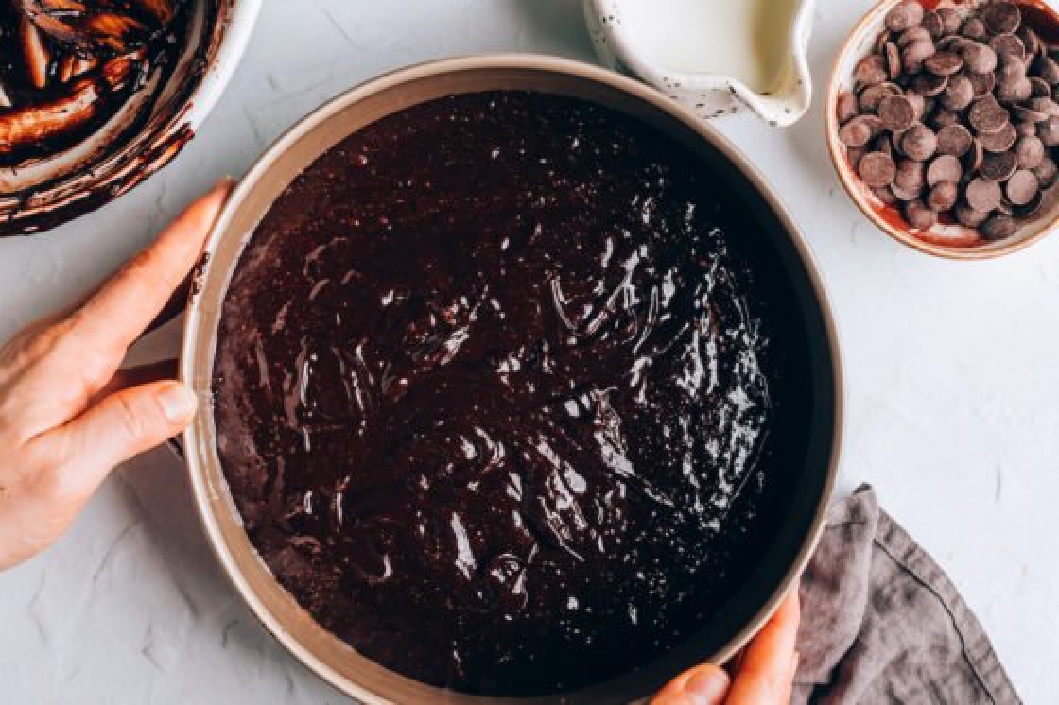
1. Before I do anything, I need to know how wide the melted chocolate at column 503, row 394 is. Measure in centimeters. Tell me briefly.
Roughly 22.0 cm.
